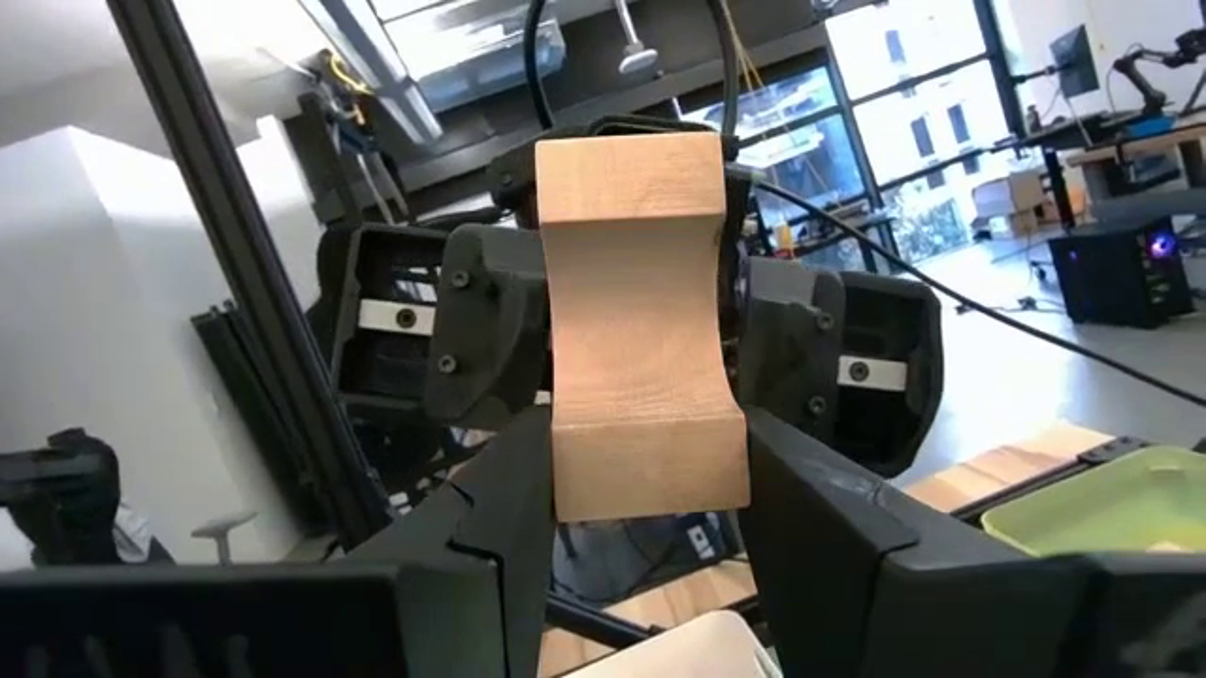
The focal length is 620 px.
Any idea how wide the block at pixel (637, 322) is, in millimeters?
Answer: Around 29mm.
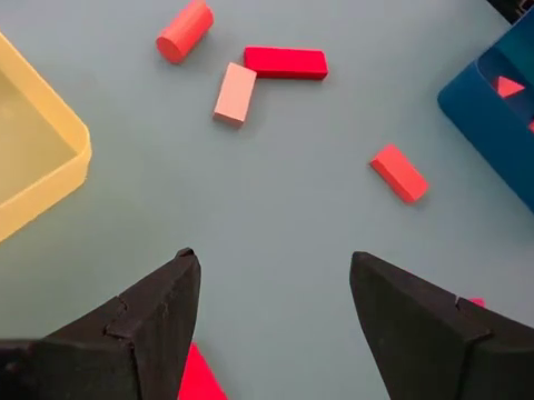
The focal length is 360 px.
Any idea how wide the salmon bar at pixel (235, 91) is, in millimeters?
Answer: Around 30mm.
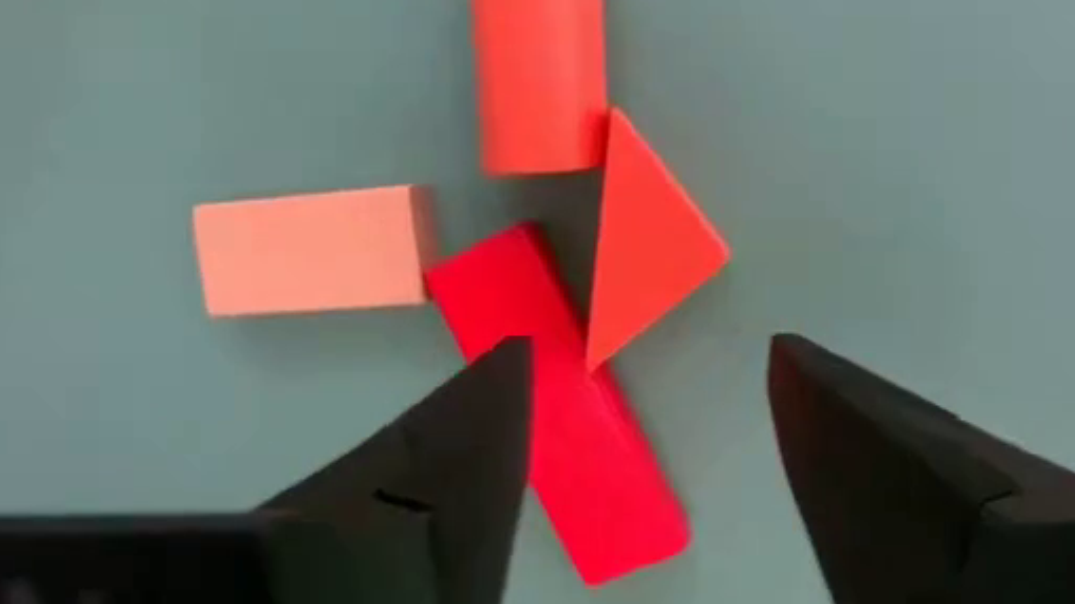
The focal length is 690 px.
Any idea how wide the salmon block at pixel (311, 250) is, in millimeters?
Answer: Around 31mm.
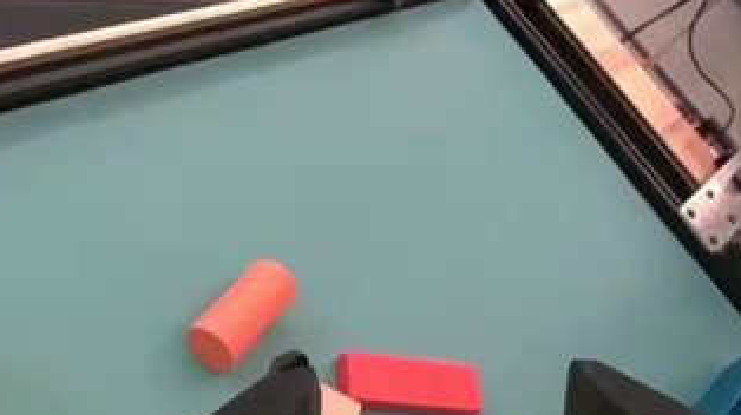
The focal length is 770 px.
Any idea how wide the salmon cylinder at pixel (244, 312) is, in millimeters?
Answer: Around 32mm.
